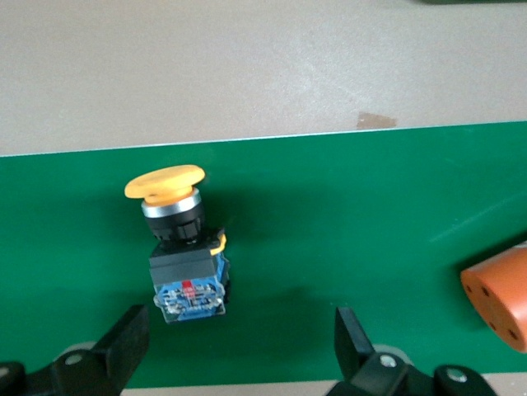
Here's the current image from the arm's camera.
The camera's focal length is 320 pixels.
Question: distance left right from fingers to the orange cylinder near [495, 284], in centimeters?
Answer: 12.3 centimeters to the right

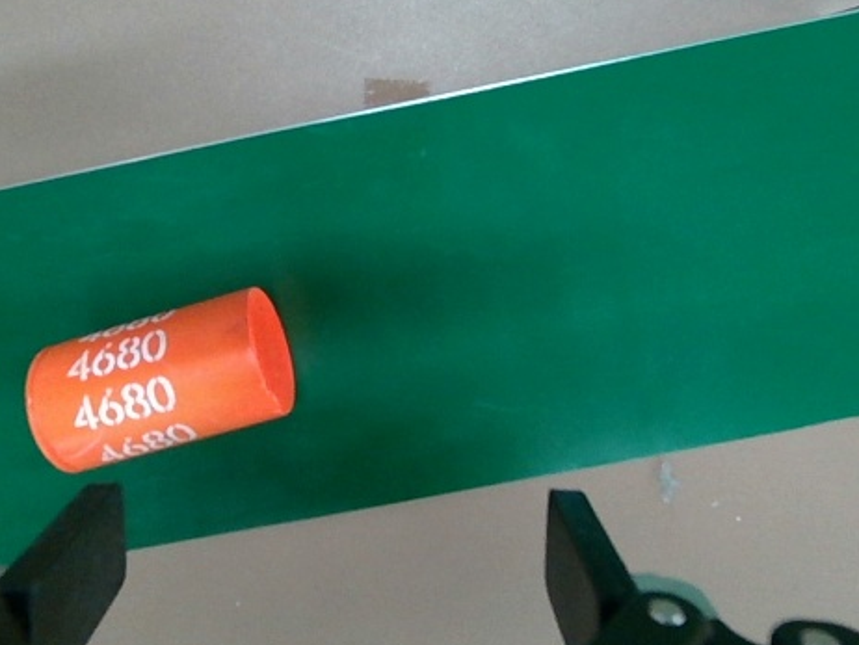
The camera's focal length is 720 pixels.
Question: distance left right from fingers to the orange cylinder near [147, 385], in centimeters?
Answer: 6.3 centimeters to the left

